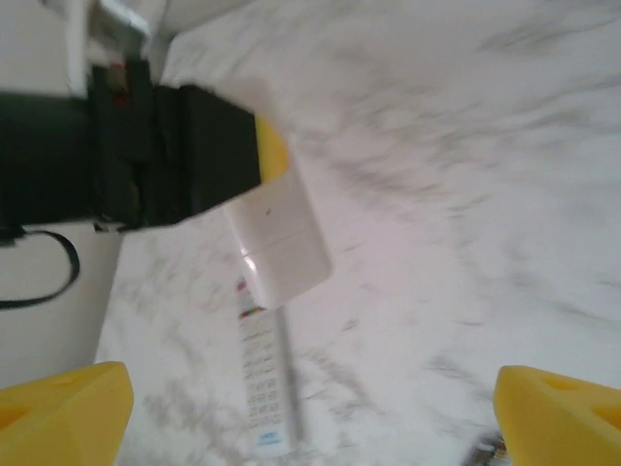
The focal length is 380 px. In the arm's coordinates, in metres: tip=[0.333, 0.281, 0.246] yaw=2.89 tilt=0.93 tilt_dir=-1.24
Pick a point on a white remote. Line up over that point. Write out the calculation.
White remote: pixel (264, 351)
Where the gripper would land: (507, 366)
Gap right in the picture ≈ -0.217 m
Gap up in the picture ≈ 0.011 m
Picture right, in the arm's axes = (cos(yaw), sin(yaw)) = (cos(2.89), sin(2.89)) = (-0.969, 0.249)
Picture up, in the arm's axes = (-sin(yaw), cos(yaw)) = (-0.249, -0.969)
Move = gap right · picture right + gap up · picture up = -0.217 · (-0.969, 0.249) + 0.011 · (-0.249, -0.969) = (0.208, -0.065) m
Goal = tip + move = (0.333, 0.281) + (0.208, -0.065) = (0.541, 0.216) m
Length of the move = √(0.208² + (-0.065)²) = 0.218 m
Lined up before the move (within 0.02 m)? 0.218 ≥ 0.02, so no
